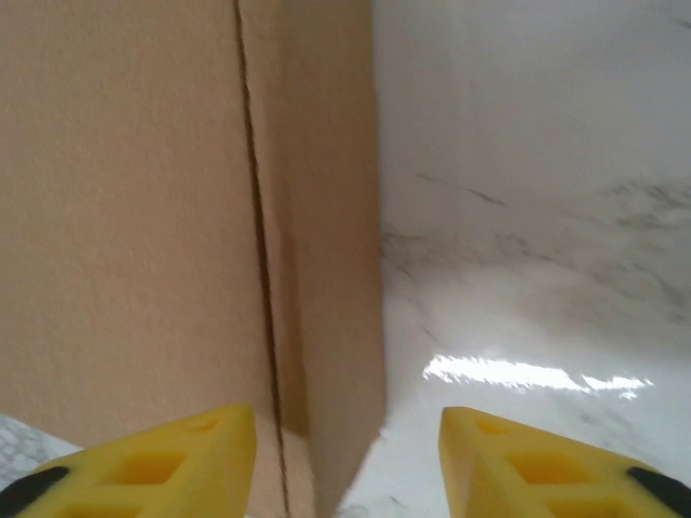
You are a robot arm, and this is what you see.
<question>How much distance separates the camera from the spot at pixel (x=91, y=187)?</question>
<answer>0.115 metres</answer>
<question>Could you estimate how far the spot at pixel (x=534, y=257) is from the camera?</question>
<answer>0.114 metres</answer>
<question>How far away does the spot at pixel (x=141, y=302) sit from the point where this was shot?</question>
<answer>0.115 metres</answer>
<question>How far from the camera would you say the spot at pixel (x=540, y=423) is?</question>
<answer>0.123 metres</answer>
